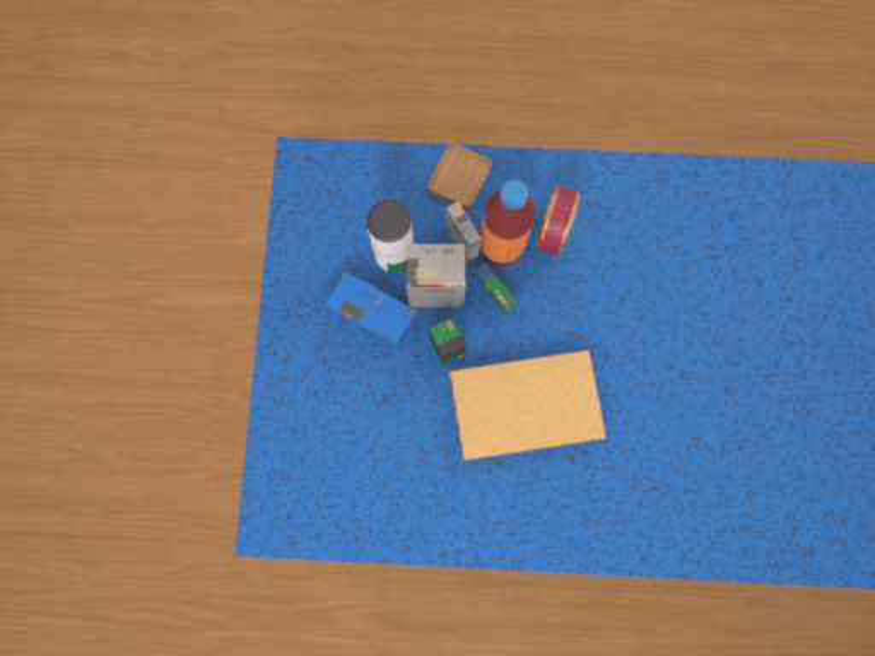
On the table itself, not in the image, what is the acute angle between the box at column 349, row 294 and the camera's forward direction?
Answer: Approximately 60°
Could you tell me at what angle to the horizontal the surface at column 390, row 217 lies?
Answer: Approximately 0°
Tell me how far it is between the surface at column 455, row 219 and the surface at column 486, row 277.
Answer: Approximately 90 millimeters
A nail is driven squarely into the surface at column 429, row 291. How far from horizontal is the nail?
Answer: Approximately 1°
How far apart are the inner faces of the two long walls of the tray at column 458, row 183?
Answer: Approximately 61 millimeters
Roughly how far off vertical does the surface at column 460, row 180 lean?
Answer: Approximately 90°
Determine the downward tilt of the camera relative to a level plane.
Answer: Approximately 78°
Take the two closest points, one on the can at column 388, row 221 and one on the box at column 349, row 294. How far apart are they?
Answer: Approximately 32 millimeters
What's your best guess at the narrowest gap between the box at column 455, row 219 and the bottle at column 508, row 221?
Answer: Approximately 7 millimeters
